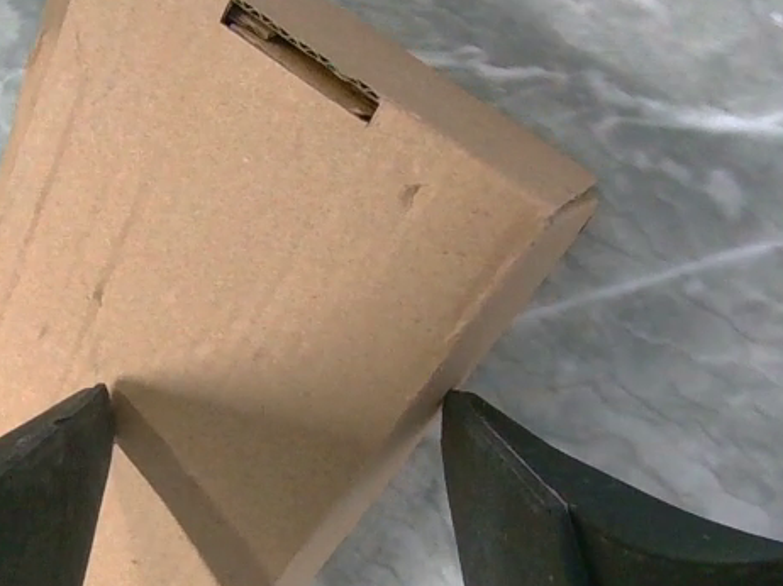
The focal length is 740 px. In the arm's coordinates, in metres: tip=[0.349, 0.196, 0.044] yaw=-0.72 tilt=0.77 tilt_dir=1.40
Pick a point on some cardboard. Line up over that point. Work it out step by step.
Cardboard: at (280, 226)
Where the gripper would land: (278, 408)
Gap right in the image ≈ 0.011 m
Gap up in the image ≈ 0.039 m
Image right, in the arm's axes = (cos(yaw), sin(yaw)) = (cos(-0.72), sin(-0.72)) = (0.752, -0.659)
Image up, in the arm's axes = (-sin(yaw), cos(yaw)) = (0.659, 0.752)
Move = gap right · image right + gap up · image up = 0.011 · (0.752, -0.659) + 0.039 · (0.659, 0.752) = (0.034, 0.022) m
New position = tip + move = (0.349, 0.196) + (0.034, 0.022) = (0.383, 0.218) m
Length of the move = √(0.034² + 0.022²) = 0.040 m
Already lined up (within 0.02 m)? 0.040 ≥ 0.02, so no
